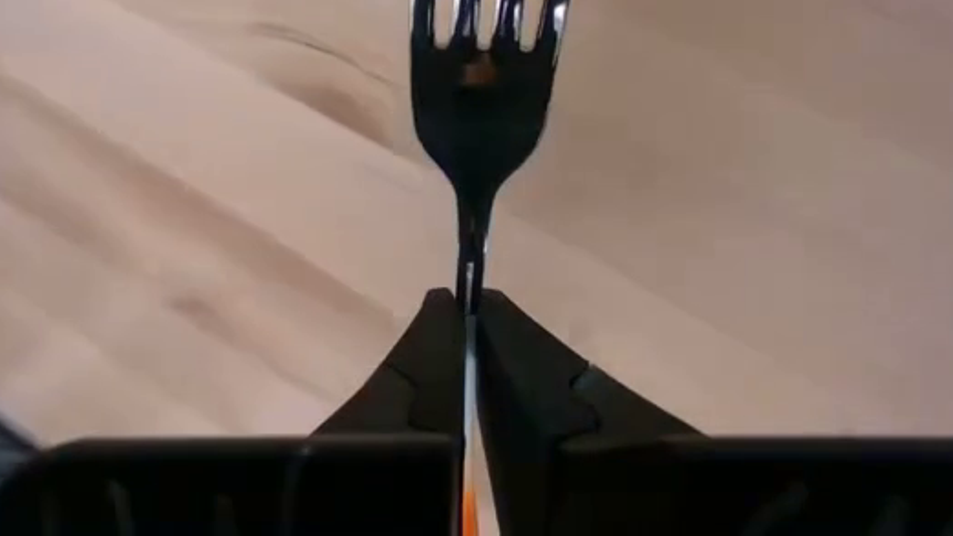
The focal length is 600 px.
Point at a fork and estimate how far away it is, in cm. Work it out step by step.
Location: (481, 88)
Endpoints: (412, 89), (549, 98)
Apparent size = √((549 − 412)² + (98 − 89)²) = 137 px
Physical size ≈ 2.1 cm
Distance from the camera = focal length × physical size / apparent size = 600 × 2.1 / 137 = 9.2 cm
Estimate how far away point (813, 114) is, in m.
0.096
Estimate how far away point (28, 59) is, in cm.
16.7
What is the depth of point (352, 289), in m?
0.155
